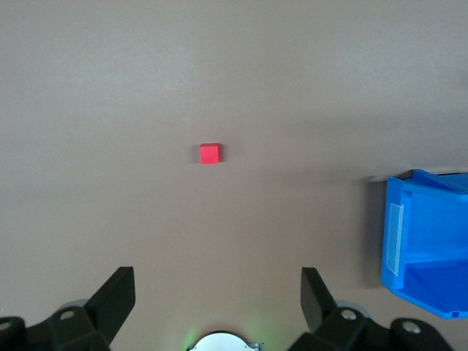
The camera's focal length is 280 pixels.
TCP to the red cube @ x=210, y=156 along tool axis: 0.390 m
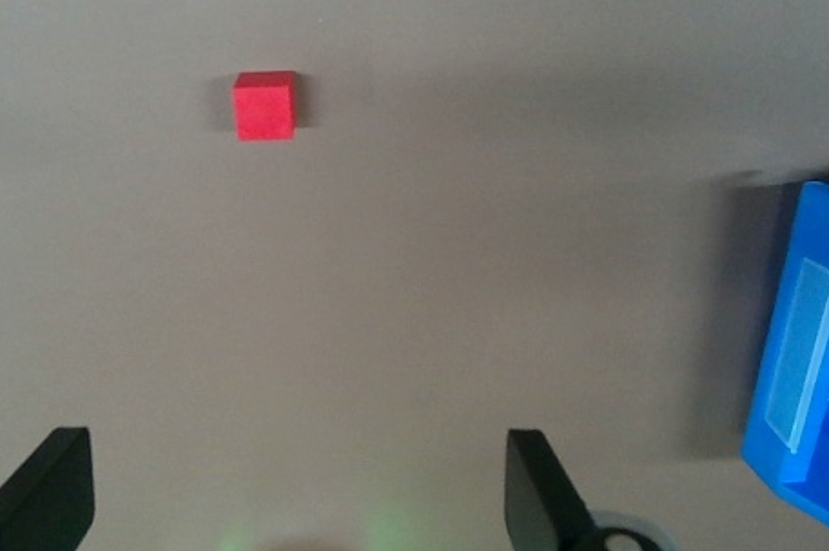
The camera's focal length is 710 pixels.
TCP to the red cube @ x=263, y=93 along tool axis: 0.276 m
